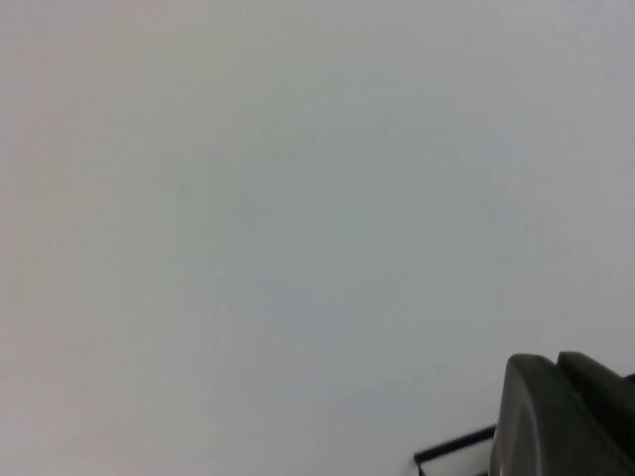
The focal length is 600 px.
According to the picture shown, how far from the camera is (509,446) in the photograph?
0.11m

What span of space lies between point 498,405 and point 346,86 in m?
0.42

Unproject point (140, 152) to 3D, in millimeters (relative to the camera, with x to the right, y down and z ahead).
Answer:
(-178, -98, 617)

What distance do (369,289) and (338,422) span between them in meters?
0.17

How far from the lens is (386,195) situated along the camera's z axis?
0.65 metres

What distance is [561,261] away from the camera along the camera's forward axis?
0.69 metres

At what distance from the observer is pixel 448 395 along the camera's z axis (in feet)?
2.37

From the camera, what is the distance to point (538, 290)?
695 millimetres

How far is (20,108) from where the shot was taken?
600mm

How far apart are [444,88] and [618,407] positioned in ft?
1.87

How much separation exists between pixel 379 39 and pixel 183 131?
0.22m

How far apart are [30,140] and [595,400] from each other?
0.62m

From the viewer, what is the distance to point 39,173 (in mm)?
617

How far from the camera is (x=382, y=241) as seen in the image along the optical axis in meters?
0.66

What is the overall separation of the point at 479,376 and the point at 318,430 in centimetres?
20.2

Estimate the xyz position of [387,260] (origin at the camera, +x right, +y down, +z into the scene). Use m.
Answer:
(0.082, 0.015, 0.670)

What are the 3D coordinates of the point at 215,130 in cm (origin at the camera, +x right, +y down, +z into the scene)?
(-10.1, -12.0, 61.7)

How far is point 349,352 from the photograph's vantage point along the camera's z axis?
69.6 cm
